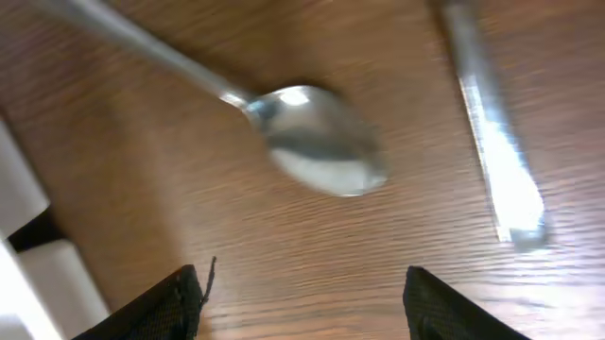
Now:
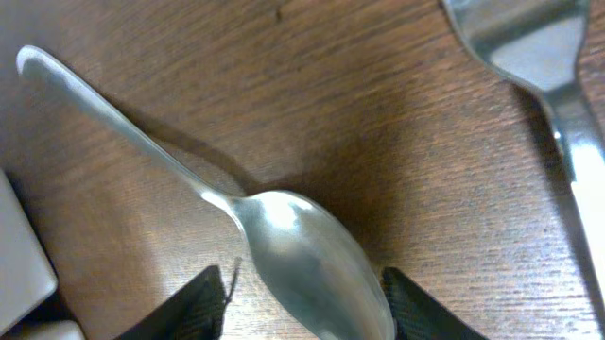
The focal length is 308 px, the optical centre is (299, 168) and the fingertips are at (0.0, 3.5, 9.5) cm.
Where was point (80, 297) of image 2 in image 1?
[76, 217]
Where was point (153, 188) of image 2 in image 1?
[156, 95]
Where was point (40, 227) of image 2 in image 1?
[32, 149]
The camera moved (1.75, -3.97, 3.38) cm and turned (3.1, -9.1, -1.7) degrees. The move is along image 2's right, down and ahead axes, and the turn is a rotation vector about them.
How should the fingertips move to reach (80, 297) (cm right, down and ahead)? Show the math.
Match in image 1: (76, 217)
Lens distortion: small
Corrected for the turn = (76, 217) rotated by (-3.1, 9.1, 1.7) degrees = (140, 223)
Shift in y = 223 - 297 = -74 px
Pixels from centre = 223 - 168 = 55 px
Depth = (focal length * move down - pixels from centre * move ahead) / shift = (308 * (-3.97) - 55 * 3.38) / (-74) = (-1222.76 - 185.9) / (-74) = -1408.66 / (-74) = 19.0 cm
Right of the camera ≈ -13.7 cm
Down from the camera ≈ 8.1 cm
Offset = (right, down, depth) - fingertips = (-13.7, 8.1, 19.0) - (0.0, 3.5, 9.5) = (-13.7, 4.6, 9.5) cm
Between the fingers? no
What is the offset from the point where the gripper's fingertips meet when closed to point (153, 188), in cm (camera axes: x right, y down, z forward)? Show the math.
Match in image 1: (156, 95)
Lens distortion: small
Corrected for the turn = (156, 95) rotated by (-3.1, 9.1, 1.7) degrees = (215, 113)
Shift in y = 113 - 188 = -75 px
Pixels from centre = 113 - 168 = -55 px
Depth = (focal length * move down - pixels from centre * move ahead) / shift = (308 * (-3.97) - (-55) * 3.38) / (-75) = (-1222.76 - (-185.9)) / (-75) = -1036.86 / (-75) = 13.8 cm
Right of the camera = (x - centre x) * depth / focal length = (153 - 299) * 13.8 / 308 = -6.5 cm
Down from the camera = (y - centre y) * depth / focal length = (188 - 168) * 13.8 / 308 = 0.9 cm
Offset = (right, down, depth) - fingertips = (-6.5, 0.9, 13.8) - (0.0, 3.5, 9.5) = (-6.5, -2.6, 4.3) cm
Between the fingers? no
